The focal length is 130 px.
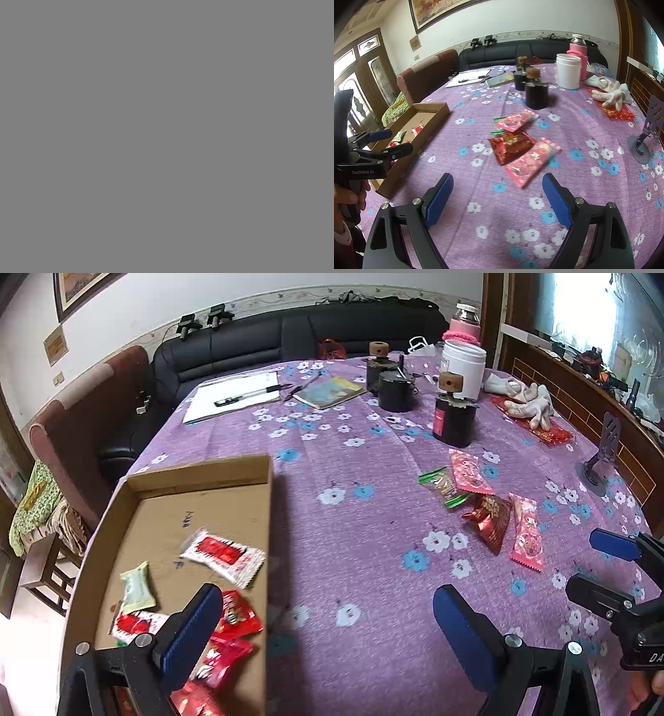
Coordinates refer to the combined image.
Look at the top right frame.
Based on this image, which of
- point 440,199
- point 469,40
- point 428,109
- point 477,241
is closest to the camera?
point 440,199

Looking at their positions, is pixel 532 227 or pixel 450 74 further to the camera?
pixel 450 74

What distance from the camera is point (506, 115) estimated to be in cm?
29.5

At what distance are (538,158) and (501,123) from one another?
0.314 ft

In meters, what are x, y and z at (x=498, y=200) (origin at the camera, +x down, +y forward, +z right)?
(0.087, 0.166, 0.001)

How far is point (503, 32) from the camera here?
1198 millimetres

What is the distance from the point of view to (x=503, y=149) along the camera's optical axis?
0.682 feet

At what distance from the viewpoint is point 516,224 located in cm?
13.8

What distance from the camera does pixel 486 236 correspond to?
13.0cm

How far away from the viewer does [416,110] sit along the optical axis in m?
0.416

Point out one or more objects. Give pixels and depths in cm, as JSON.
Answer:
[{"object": "pink packet", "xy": [532, 162], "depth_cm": 18.1}, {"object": "red foil packet", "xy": [511, 145], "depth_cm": 21.0}]

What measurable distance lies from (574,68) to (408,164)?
1.697 feet

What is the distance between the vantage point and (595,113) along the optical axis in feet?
0.774

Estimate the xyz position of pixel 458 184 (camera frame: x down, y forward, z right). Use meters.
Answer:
(0.076, 0.193, -0.065)

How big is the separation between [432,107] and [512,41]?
141.4cm

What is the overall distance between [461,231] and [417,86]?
1.507m

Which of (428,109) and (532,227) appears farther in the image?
(428,109)

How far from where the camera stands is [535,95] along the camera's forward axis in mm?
268
